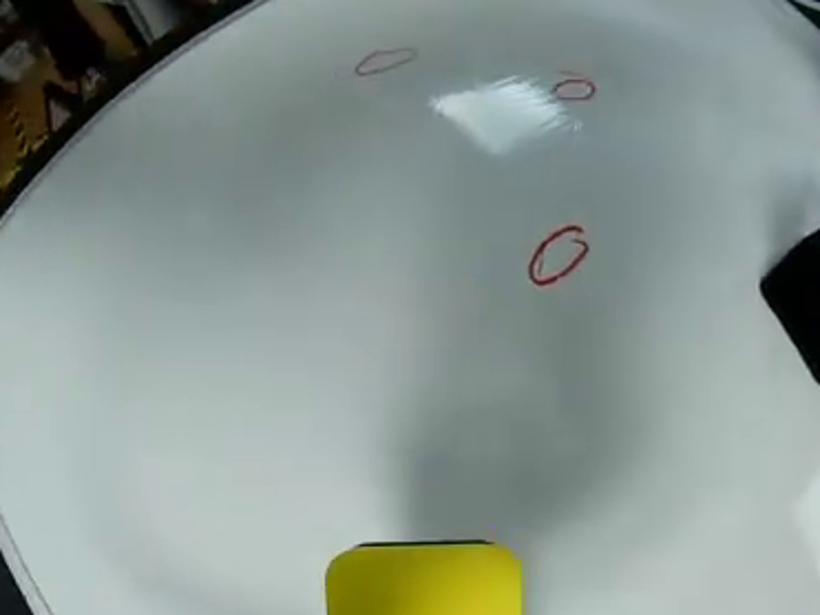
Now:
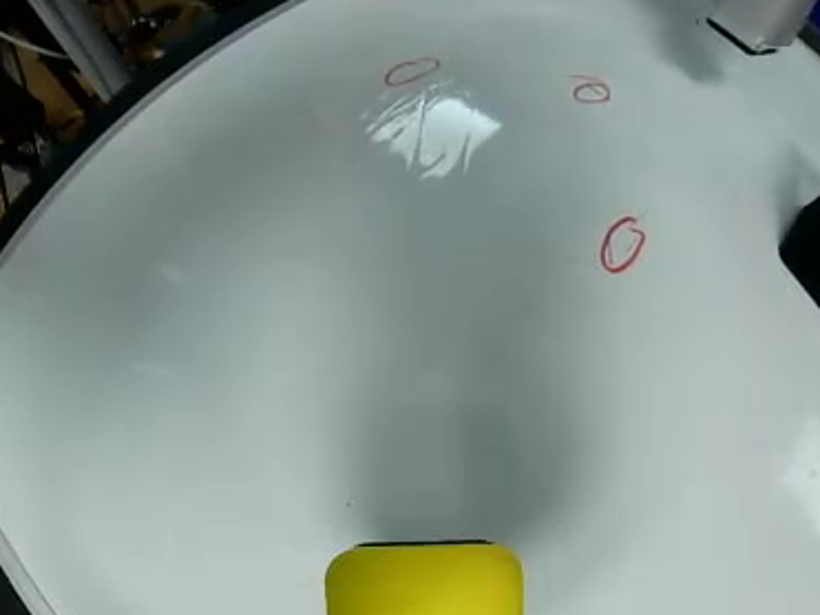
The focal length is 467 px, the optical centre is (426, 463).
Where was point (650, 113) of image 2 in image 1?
[641, 118]
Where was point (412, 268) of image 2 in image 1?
[333, 265]
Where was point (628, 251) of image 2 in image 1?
[564, 262]
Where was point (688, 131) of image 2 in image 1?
[682, 141]
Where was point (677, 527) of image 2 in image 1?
[560, 563]
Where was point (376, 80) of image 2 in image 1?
[352, 69]
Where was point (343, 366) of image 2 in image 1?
[254, 353]
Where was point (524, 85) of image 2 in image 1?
[503, 79]
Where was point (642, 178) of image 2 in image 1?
[608, 186]
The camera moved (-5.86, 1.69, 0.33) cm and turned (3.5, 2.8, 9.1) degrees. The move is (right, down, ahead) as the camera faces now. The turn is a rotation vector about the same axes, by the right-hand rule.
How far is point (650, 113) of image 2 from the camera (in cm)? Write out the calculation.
Same point in image 1: (641, 118)
Lens distortion: too large to triangulate
Depth by eye ≈ 20.6 cm
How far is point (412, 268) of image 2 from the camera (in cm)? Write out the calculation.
Same point in image 1: (333, 265)
Lens distortion: too large to triangulate
Depth by eye ≈ 19.6 cm
